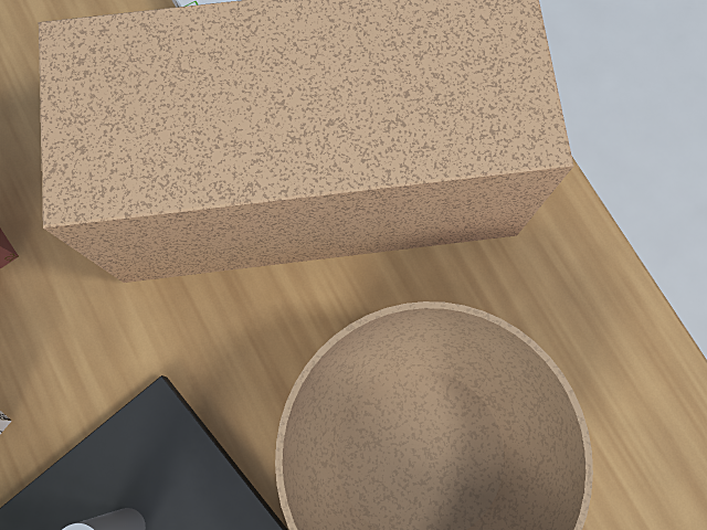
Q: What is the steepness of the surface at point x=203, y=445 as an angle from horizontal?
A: 0 deg
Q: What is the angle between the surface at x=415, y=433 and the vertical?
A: 90 deg
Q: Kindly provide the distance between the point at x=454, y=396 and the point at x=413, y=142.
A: 125 millimetres
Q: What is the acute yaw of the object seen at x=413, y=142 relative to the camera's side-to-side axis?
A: 7 deg
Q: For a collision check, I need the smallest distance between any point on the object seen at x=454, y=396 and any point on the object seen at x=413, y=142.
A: 37 millimetres
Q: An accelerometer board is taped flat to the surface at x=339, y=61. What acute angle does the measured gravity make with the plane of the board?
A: 90 deg
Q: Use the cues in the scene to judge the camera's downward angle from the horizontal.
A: 76 deg
